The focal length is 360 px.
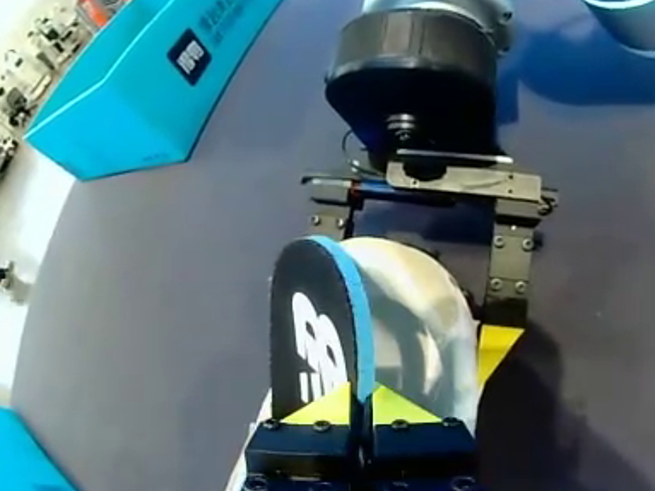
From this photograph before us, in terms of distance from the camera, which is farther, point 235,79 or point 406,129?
point 235,79

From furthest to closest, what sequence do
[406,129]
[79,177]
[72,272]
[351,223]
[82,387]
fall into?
[79,177], [72,272], [82,387], [351,223], [406,129]

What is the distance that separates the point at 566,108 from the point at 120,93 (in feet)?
1.326

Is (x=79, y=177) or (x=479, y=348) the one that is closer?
(x=479, y=348)

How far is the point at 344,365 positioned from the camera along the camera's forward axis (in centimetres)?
10.9

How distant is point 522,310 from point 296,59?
378mm

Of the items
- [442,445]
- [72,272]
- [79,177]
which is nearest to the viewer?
[442,445]

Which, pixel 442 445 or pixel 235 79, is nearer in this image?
pixel 442 445

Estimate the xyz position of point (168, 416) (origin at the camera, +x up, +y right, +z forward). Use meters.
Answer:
(-0.141, -0.136, 0.258)

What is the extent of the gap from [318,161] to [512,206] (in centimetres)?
19.0

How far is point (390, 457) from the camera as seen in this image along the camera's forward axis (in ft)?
0.240

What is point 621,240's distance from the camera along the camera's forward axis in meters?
0.179

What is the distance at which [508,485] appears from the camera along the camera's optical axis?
0.501 ft

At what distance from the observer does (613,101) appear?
0.712ft

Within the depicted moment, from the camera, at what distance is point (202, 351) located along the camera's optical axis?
0.886 ft

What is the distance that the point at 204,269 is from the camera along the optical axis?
0.304 meters

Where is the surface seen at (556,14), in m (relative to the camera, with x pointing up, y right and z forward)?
(0.259, 0.246, 0.279)

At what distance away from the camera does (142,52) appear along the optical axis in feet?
0.989

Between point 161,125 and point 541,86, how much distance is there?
0.373 m

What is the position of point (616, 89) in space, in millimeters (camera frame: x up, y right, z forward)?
(139, 249, 219)

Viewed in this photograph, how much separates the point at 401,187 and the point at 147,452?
0.973ft

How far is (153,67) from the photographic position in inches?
12.51

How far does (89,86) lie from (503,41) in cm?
63.5
